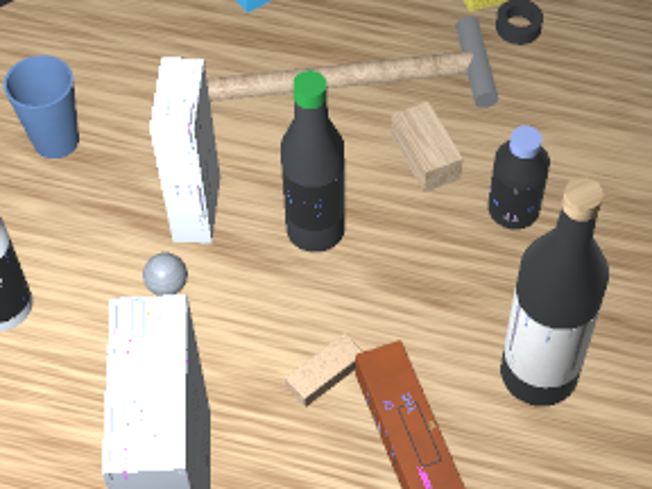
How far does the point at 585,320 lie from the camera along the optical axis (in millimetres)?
1144

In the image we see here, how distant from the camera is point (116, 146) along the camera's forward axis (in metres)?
1.45

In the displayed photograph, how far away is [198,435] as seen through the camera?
1.14 metres

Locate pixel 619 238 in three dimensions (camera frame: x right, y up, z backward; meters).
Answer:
(0.301, 0.006, -1.375)

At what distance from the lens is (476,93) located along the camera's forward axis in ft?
4.77

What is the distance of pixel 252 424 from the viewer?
50.10 inches

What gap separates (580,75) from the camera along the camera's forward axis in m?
1.49

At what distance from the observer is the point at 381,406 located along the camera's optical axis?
4.049 feet

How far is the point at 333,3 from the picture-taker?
155.2 cm

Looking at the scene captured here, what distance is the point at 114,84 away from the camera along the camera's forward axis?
4.895 feet
